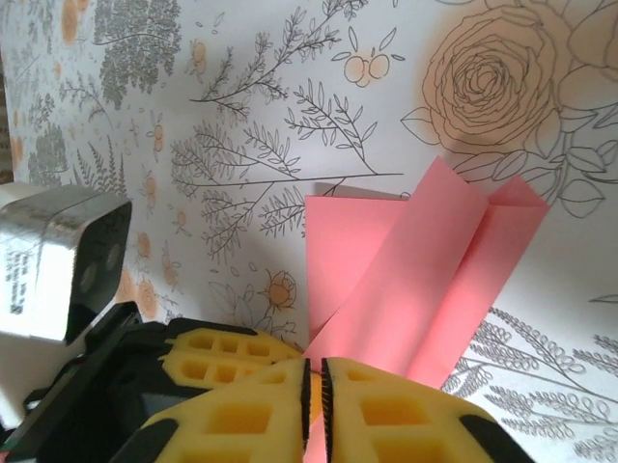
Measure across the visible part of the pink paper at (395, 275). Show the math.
Physical span ~ 2.8 cm
Opposite edges: (372, 260), (439, 305)
Span in pixels = sqrt((439 - 372)**2 + (305 - 260)**2) = 81 px
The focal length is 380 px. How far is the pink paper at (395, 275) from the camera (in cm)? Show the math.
Depth = focal length * physical span / span in pixels = 380 * 2.8 / 81 = 13.1 cm
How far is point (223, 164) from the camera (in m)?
0.196
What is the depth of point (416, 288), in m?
0.123
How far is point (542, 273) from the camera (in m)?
0.104
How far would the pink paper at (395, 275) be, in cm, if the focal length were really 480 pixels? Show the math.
Depth = focal length * physical span / span in pixels = 480 * 2.8 / 81 = 16.6 cm
